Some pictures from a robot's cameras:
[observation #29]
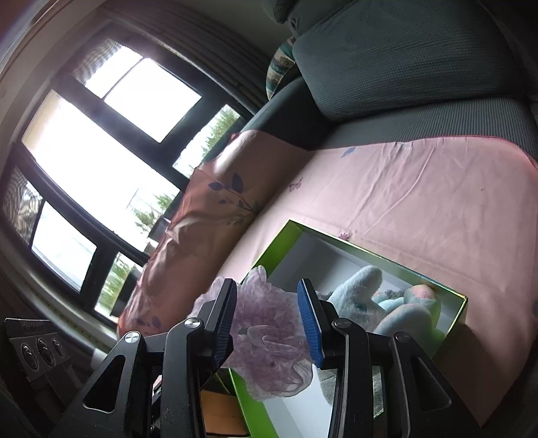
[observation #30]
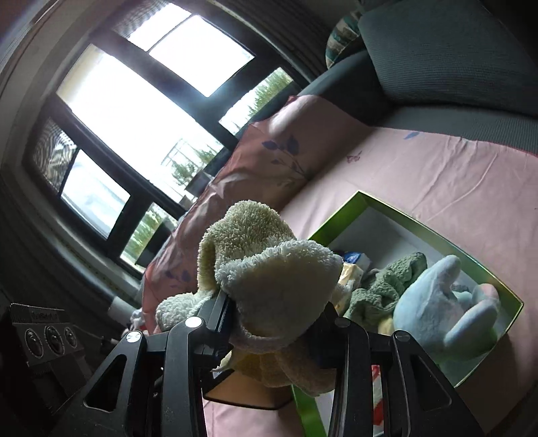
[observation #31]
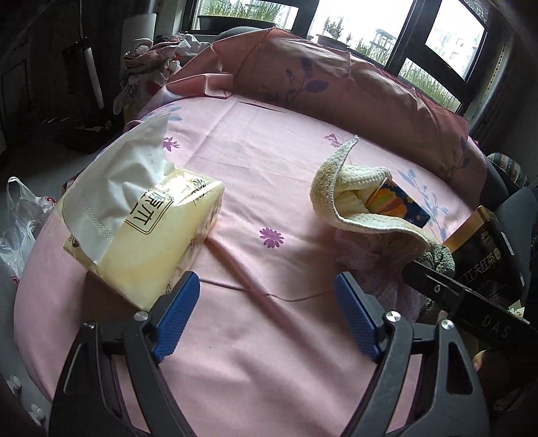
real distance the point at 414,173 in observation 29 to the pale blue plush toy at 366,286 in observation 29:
24cm
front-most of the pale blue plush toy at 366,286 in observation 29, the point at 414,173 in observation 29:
the pale blue plush toy at 366,286 in observation 29
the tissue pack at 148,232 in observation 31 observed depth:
12cm
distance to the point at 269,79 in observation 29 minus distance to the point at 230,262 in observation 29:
21cm
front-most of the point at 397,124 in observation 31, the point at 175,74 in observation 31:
the point at 175,74 in observation 31
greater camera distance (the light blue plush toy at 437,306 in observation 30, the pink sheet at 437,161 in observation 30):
the pink sheet
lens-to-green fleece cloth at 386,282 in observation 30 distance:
15cm
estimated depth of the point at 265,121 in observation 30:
62cm
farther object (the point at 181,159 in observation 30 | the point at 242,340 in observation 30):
the point at 181,159 in observation 30
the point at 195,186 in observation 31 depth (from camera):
15cm
